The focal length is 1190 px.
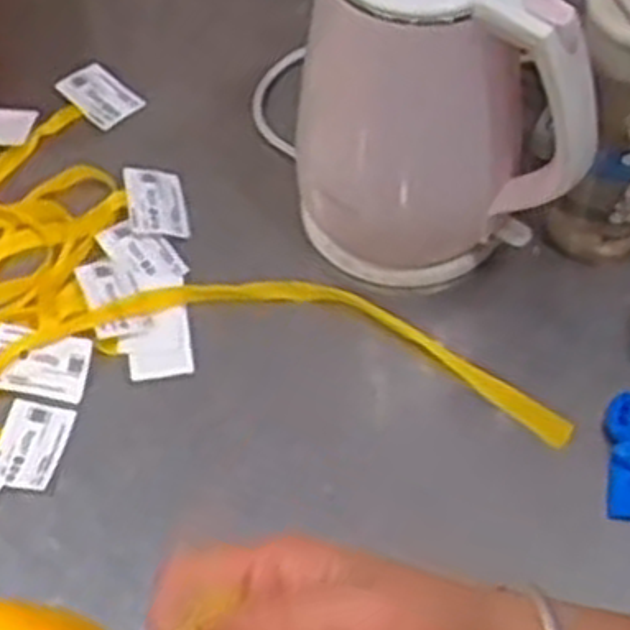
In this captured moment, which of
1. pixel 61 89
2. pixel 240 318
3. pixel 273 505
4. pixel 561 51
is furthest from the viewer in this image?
pixel 61 89

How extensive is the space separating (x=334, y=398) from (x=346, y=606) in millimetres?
369

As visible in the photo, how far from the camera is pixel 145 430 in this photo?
0.734 meters

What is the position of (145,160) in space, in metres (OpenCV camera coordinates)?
(-0.121, -0.111, 0.868)

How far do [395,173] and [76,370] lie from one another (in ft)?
0.780

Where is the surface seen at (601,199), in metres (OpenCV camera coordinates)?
(0.195, -0.078, 0.798)

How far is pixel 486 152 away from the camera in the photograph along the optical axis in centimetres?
73.0

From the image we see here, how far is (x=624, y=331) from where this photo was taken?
31.30 inches

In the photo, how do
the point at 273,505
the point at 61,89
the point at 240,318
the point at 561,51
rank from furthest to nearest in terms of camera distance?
1. the point at 61,89
2. the point at 240,318
3. the point at 273,505
4. the point at 561,51

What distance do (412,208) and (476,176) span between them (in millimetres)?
57

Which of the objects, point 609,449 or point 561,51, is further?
point 609,449

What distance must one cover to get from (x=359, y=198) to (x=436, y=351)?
11.5cm

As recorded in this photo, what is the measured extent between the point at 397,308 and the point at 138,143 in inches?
9.15

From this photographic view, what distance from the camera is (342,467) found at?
71.7 centimetres

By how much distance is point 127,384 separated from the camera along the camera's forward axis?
29.83 inches

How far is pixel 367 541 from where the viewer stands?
27.88 inches

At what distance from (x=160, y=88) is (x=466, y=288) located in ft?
0.917

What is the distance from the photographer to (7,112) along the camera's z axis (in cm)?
88.7

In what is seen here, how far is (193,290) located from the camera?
0.786 meters

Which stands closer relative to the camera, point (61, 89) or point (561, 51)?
point (561, 51)

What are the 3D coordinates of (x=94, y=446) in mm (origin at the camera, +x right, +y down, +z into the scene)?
(-133, 80, 726)

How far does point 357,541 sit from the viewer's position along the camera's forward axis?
0.708 m

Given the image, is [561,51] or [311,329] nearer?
[561,51]
